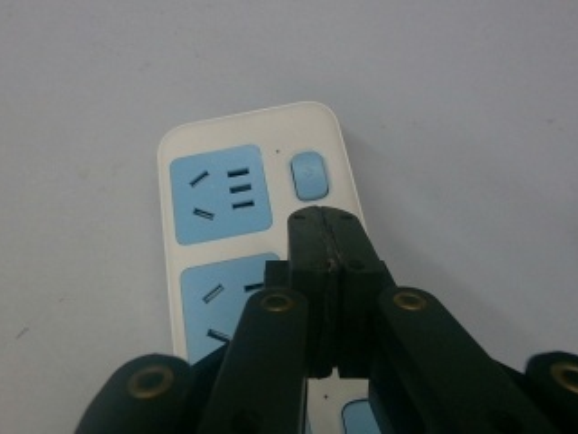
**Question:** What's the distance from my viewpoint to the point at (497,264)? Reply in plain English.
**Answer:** The distance between the lens and the point at (497,264) is 156 mm.

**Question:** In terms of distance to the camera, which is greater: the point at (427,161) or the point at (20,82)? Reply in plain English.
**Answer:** Of the point at (427,161) and the point at (20,82), the more remote from the camera is the point at (20,82).

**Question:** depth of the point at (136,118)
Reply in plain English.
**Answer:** The depth of the point at (136,118) is 188 mm.

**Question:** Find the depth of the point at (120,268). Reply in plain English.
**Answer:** The point at (120,268) sits 164 mm from the camera.

